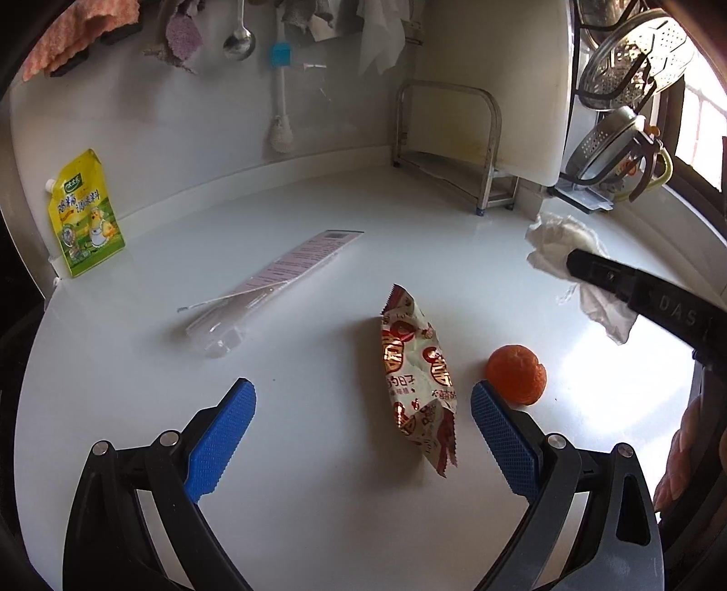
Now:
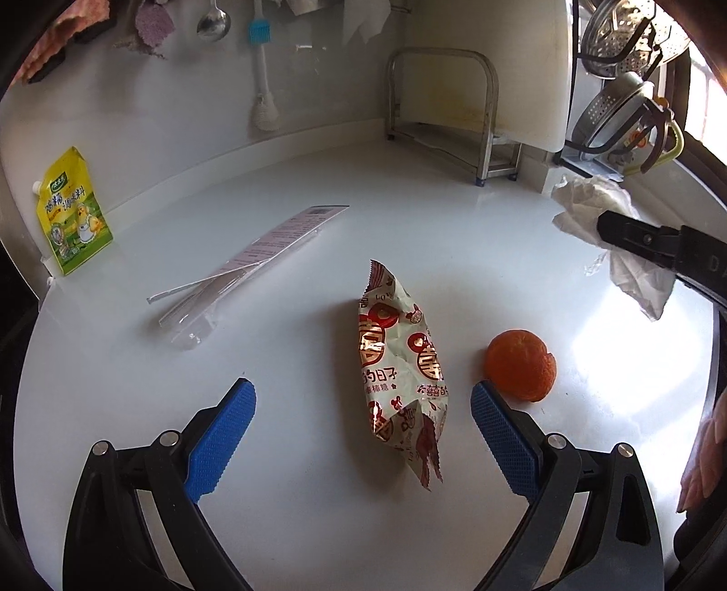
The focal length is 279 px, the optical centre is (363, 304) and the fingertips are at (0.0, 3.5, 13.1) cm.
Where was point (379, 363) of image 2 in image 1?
[400, 371]
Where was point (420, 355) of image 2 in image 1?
[433, 365]
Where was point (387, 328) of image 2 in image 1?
[406, 342]
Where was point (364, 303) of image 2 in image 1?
[385, 321]
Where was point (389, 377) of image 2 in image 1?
[409, 383]
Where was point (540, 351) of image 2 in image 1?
[533, 362]
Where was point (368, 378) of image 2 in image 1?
[392, 383]
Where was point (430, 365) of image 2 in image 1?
[441, 373]
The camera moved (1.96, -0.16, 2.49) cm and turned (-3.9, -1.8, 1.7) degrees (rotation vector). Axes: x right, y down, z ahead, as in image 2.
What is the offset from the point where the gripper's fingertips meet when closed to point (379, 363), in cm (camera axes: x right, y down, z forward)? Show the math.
Same point in image 1: (400, 371)
Lens distortion: small
Corrected for the turn = (400, 371) rotated by (3.9, 1.8, -1.7) degrees = (410, 350)
Parallax in x = 410 - 379 = 31 px
Pixels from centre = 410 - 363 = 47 px
Depth = (focal length * move right - pixels from centre * move ahead) / parallax = (279 * 1.96 - 47 * 2.49) / 31 = (546.84 - 117.03) / 31 = 429.81 / 31 = 13.9 cm
Right of the camera = (x - centre x) * depth / focal length = (379 - 363) * 13.9 / 279 = 0.8 cm
Down from the camera = (y - centre y) * depth / focal length = (363 - 304) * 13.9 / 279 = 2.9 cm
From the fingertips = (right, down, depth) - fingertips = (0.8, 2.9, 13.9) - (0.0, 3.5, 13.1) = (0.8, -0.6, 0.8) cm
Is that point where the fingertips would close? maybe
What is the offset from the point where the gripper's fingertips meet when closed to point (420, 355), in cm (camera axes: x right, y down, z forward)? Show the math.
Same point in image 1: (433, 365)
Lens distortion: small
Corrected for the turn = (433, 365) rotated by (3.9, 1.8, -1.7) degrees = (443, 344)
Parallax in x = 443 - 420 = 23 px
Pixels from centre = 443 - 363 = 80 px
Depth = (focal length * move right - pixels from centre * move ahead) / parallax = (279 * 1.96 - 80 * 2.49) / 23 = (546.84 - 199.2) / 23 = 347.64 / 23 = 15.1 cm
Right of the camera = (x - centre x) * depth / focal length = (420 - 363) * 15.1 / 279 = 3.1 cm
Down from the camera = (y - centre y) * depth / focal length = (355 - 304) * 15.1 / 279 = 2.8 cm
From the fingertips = (right, down, depth) - fingertips = (3.1, 2.8, 15.1) - (0.0, 3.5, 13.1) = (3.1, -0.7, 2.0) cm
Is that point where the fingertips would close? no
